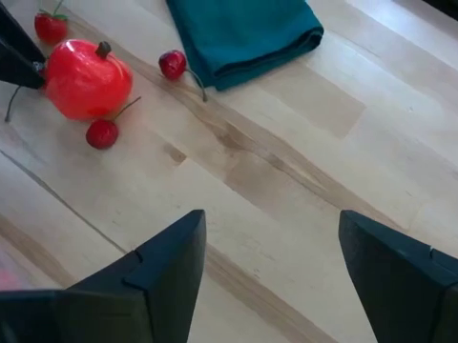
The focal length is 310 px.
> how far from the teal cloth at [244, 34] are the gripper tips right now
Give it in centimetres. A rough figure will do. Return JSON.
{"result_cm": 22}
